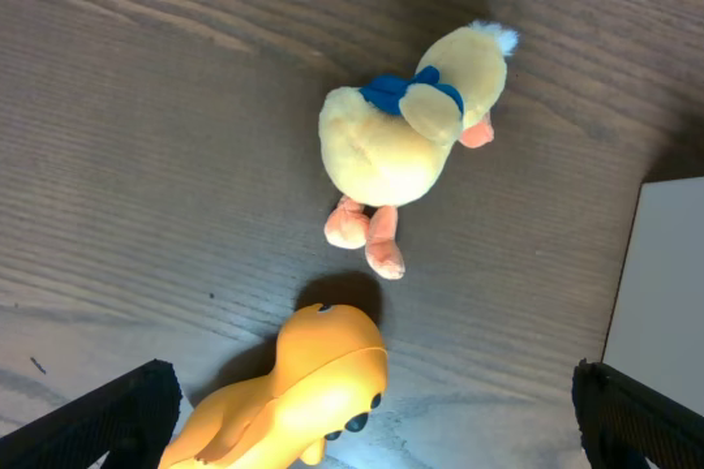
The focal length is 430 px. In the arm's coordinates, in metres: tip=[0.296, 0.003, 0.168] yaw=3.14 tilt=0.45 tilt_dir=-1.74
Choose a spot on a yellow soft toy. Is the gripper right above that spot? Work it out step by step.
Yellow soft toy: pixel (396, 121)
Where the gripper would land: (348, 284)
Error right in the picture ≈ 0.021 m
Error up in the picture ≈ 0.088 m
Picture right, in the arm's axes = (cos(yaw), sin(yaw)) = (cos(3.14), sin(3.14)) = (-1.000, 0.002)
Picture up, in the arm's axes = (-sin(yaw), cos(yaw)) = (-0.002, -1.000)
Move = error right × picture right + error up × picture up = 0.021 × (-1.000, 0.002) + 0.088 × (-0.002, -1.000) = (-0.021, -0.088) m
Target = tip + move = (0.296, 0.003) + (-0.021, -0.088) = (0.275, -0.085) m
Distance to move = √((-0.021)² + (-0.088)²) = 0.090 m
Lined up (within 0.02 m)? 0.090 ≥ 0.02, so no
